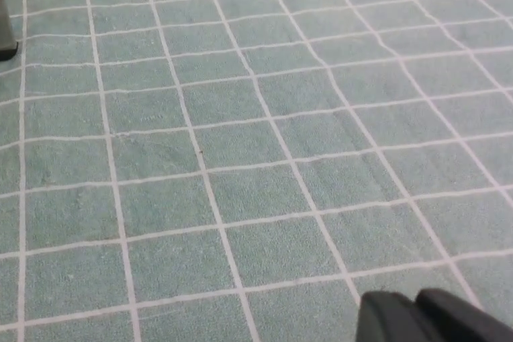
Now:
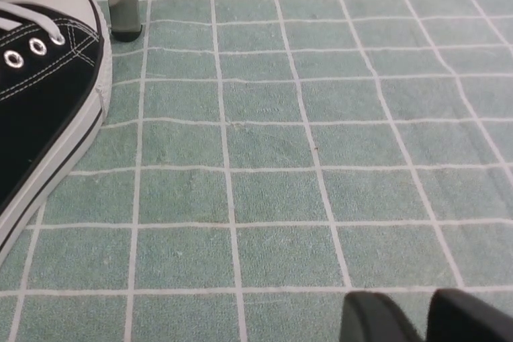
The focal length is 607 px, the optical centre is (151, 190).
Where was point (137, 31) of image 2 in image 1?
[13, 48]
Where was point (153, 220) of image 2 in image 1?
[41, 245]
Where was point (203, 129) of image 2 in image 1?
[88, 144]
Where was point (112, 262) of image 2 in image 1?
[0, 295]
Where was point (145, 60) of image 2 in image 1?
[23, 78]
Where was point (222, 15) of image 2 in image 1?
[101, 26]
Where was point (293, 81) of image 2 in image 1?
[175, 87]
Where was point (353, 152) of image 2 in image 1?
[236, 152]
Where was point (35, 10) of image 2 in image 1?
out of view
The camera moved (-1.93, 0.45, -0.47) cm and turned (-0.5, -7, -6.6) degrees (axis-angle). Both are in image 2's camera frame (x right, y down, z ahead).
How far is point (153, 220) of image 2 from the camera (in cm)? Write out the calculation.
In image 1: (41, 245)
Lens distortion: small
Without the rotation = (41, 245) rotated by (0.5, 7, 6.6) degrees = (111, 230)
Shift in x = 111 - 153 = -42 px
Pixels from centre = 111 - 151 = -40 px
Depth = (focal length * move right - pixels from centre * move ahead) / shift = (607 * (-1.93) - (-40) * (-0.47)) / (-42) = (-1171.51 - 18.8) / (-42) = -1190.31 / (-42) = 28.3 cm
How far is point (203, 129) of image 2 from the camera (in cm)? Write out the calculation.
In image 1: (88, 144)
Lens distortion: small
Without the rotation = (88, 144) rotated by (0.5, 7, 6.6) degrees = (168, 136)
Shift in x = 168 - 203 = -35 px
Pixels from centre = 168 - 151 = 17 px
Depth = (focal length * move right - pixels from centre * move ahead) / shift = (607 * (-1.93) - 17 * (-0.47)) / (-35) = (-1171.51 - (-7.99)) / (-35) = -1163.52 / (-35) = 33.2 cm
